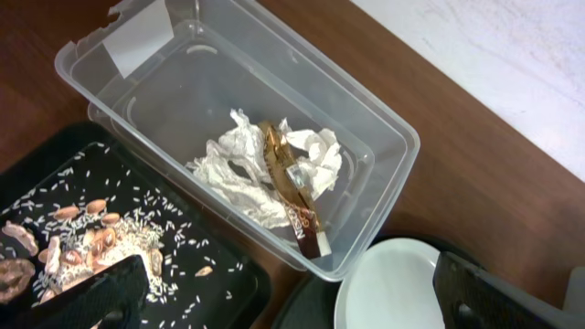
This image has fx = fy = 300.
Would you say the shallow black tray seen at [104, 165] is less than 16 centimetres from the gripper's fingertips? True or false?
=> False.
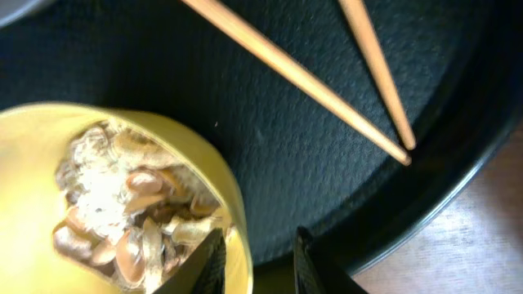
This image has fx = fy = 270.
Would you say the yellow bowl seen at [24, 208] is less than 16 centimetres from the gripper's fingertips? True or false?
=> True.
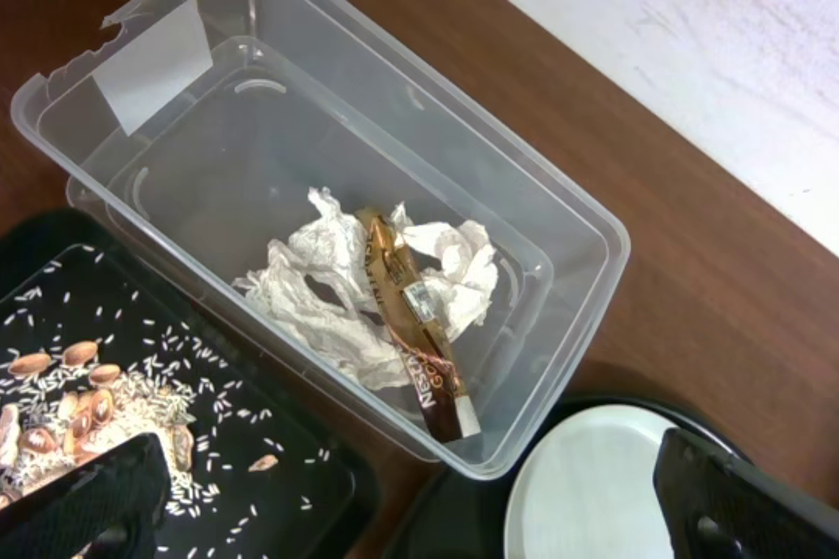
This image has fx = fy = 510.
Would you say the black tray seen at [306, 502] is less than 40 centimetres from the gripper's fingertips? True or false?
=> True.
